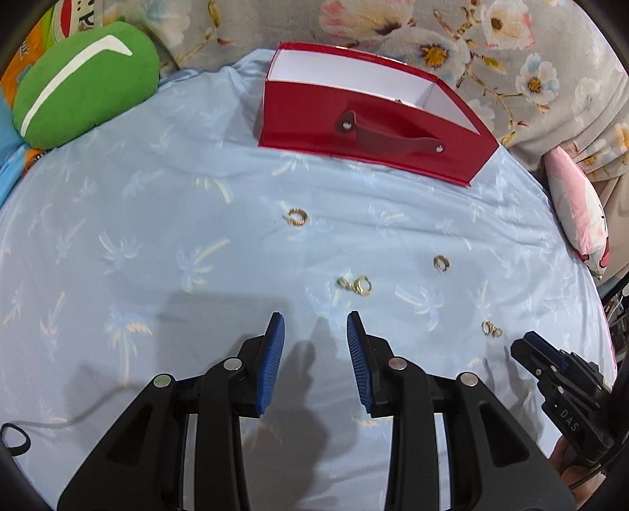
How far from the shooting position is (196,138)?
253 mm

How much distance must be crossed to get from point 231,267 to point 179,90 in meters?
0.396

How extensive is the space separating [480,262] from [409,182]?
131 mm

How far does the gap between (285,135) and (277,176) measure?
2.48 inches

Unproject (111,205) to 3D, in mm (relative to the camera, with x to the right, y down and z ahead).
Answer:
(-204, -50, 176)

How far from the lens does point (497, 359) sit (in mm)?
165

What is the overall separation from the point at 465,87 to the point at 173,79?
2.293 ft

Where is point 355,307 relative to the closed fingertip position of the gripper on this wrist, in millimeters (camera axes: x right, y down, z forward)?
(30, 3, 42)

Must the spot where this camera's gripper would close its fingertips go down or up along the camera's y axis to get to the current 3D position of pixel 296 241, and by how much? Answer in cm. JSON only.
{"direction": "up", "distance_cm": 4.5}

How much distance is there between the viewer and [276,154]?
254 mm

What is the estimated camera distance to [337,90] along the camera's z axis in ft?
0.676

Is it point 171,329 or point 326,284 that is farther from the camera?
point 326,284

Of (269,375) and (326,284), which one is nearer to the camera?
(269,375)

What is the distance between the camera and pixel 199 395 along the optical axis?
0.214 ft

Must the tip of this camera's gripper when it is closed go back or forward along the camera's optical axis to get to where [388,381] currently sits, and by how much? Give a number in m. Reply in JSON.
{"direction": "back", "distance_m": 0.059}

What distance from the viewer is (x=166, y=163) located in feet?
0.725

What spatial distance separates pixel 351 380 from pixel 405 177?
0.252 m

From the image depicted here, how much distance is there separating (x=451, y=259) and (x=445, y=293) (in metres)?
0.047

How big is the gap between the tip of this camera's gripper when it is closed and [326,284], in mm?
51

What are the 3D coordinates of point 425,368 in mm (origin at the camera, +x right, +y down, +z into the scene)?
(83, 85, 153)

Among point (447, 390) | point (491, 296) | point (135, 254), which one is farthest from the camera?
point (491, 296)

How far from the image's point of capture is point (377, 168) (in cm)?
28.4

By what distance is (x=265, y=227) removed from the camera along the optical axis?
0.198 metres

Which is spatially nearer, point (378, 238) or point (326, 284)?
point (326, 284)

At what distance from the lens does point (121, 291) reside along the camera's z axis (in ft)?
0.448

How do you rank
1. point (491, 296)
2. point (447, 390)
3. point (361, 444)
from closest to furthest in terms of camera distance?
point (447, 390) → point (361, 444) → point (491, 296)

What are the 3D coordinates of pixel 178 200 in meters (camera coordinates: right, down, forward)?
(-0.125, -0.050, 0.195)
